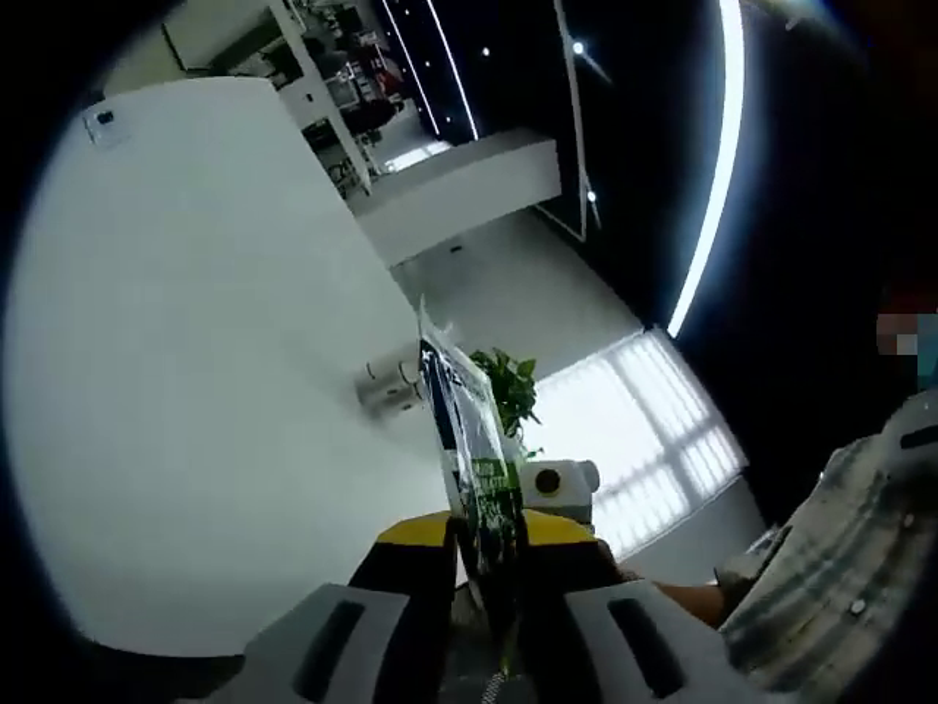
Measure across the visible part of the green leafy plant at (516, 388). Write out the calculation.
True span ≈ 34.3 cm
Edge pixels: (497, 348), (530, 418)
Apparent span = sqrt((530 - 497)^2 + (418 - 348)^2) = 77 px
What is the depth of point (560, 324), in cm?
303.0
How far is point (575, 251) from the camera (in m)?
3.415
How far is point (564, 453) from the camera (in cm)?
252.5
